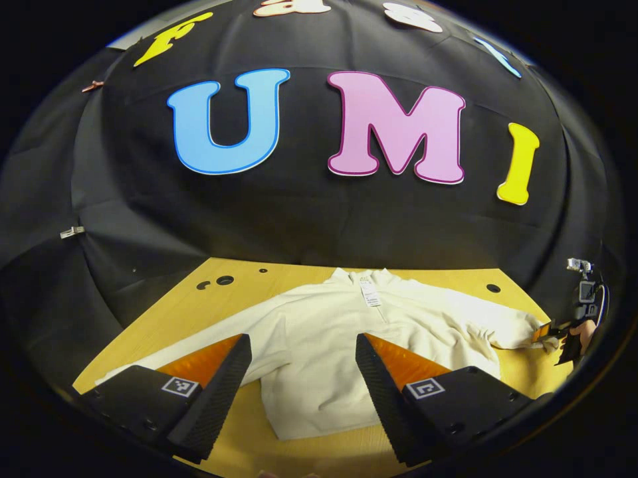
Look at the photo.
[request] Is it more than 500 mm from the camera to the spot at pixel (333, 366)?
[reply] No
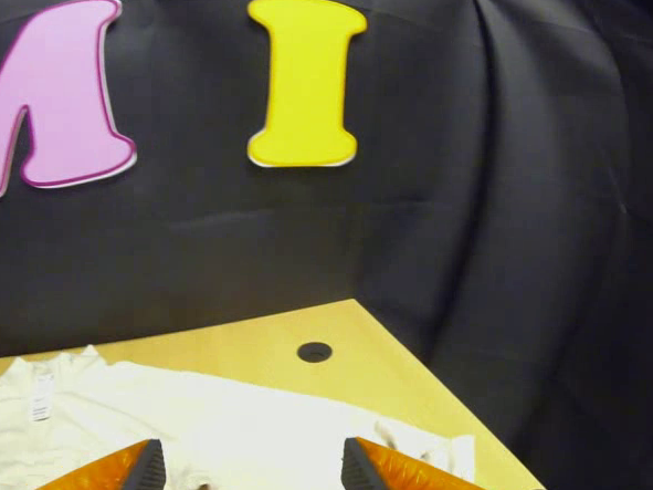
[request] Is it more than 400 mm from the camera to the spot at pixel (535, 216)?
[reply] Yes
